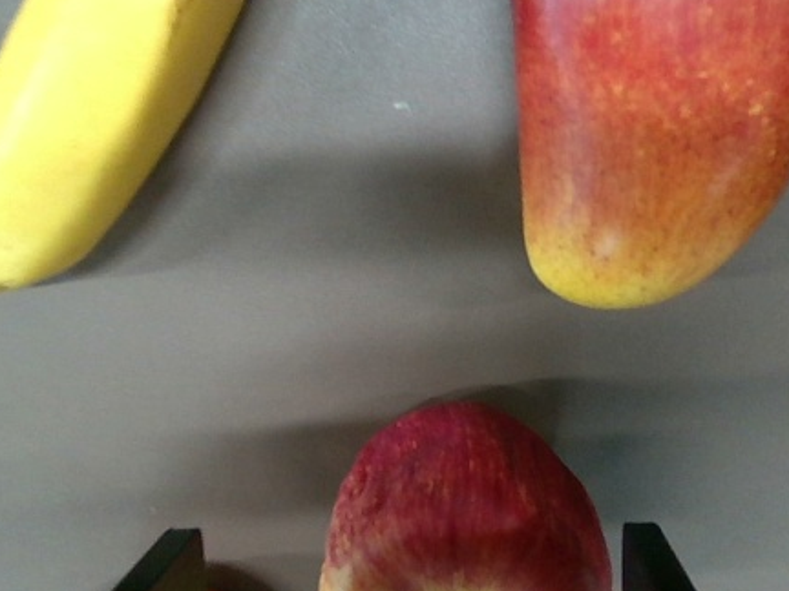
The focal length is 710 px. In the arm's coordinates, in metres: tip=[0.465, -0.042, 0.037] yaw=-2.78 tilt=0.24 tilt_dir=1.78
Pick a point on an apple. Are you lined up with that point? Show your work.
Apple: pixel (468, 582)
Spot straight below the gripper: (417, 541)
Offset right in the picture ~ 0.013 m
Offset up in the picture ~ 0.000 m
Picture right, in the arm's axes = (cos(yaw), sin(yaw)) = (cos(-2.78), sin(-2.78)) = (-0.935, -0.354)
Picture up, in the arm's axes = (-sin(yaw), cos(yaw)) = (0.354, -0.935)
Move = offset right * picture right + offset up * picture up = 0.013 * (-0.935, -0.354) + 0.000 * (0.354, -0.935) = (-0.012, -0.005) m
Goal = tip + move = (0.465, -0.042) + (-0.012, -0.005) = (0.453, -0.047) m
Length of the move = sqrt((-0.012)**2 + (-0.005)**2) = 0.013 m
Lined up (within 0.02 m)? 0.013 < 0.02, so yes
